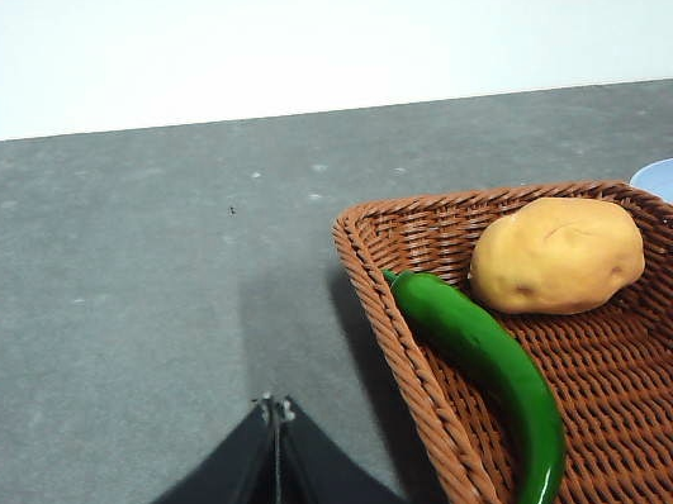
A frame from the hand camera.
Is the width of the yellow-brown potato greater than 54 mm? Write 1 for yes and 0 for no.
1
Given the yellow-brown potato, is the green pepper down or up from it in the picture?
Down
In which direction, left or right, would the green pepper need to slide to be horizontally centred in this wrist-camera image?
Left
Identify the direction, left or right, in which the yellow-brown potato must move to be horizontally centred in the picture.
Left
